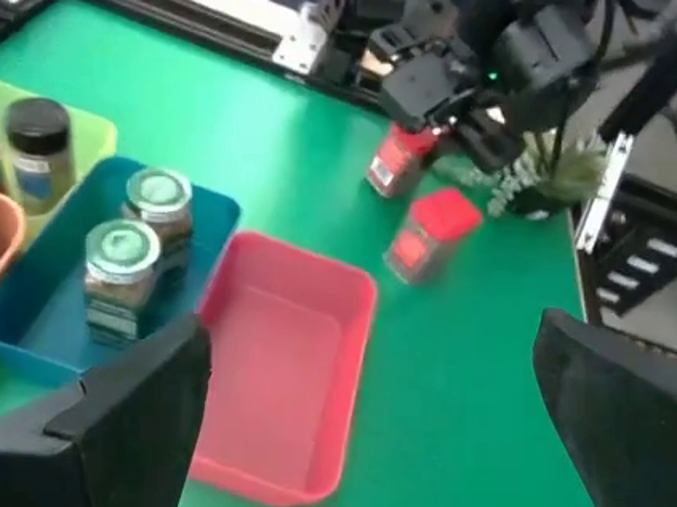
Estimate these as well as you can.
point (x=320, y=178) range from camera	593 millimetres
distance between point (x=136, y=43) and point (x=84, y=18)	76 millimetres
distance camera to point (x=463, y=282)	562 millimetres
